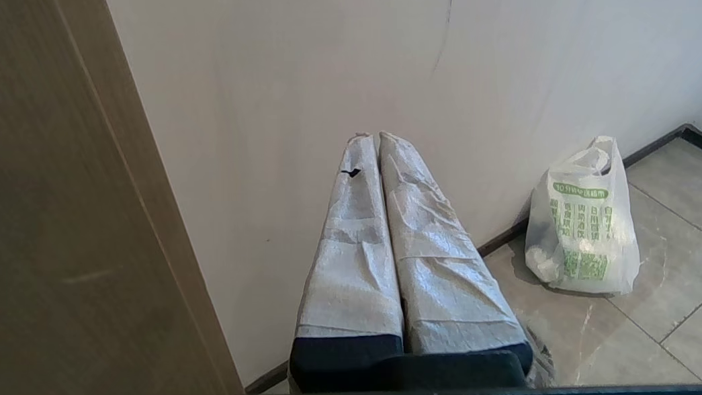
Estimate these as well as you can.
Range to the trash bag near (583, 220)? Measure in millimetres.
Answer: 979 mm from the camera.
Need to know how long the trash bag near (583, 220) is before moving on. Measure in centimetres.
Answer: That's around 31.9 cm.
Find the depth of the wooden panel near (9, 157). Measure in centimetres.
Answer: The camera is 17.3 cm from the wooden panel near (9, 157).
